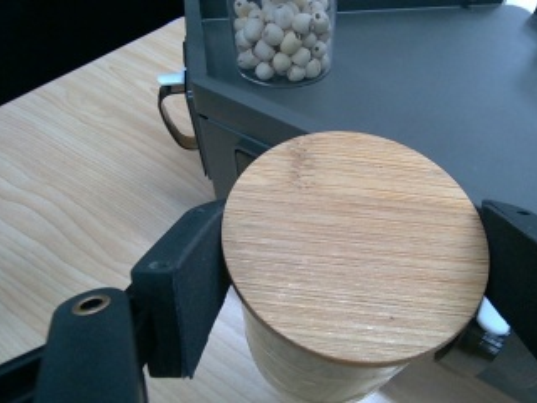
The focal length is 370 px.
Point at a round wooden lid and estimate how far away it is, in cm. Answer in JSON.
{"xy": [354, 247], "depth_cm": 8.5}
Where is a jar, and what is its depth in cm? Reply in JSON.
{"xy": [281, 29], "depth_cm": 19.9}
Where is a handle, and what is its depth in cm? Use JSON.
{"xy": [172, 88], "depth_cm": 25.3}
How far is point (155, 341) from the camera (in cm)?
6.7
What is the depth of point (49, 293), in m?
0.266
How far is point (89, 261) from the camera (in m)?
0.283
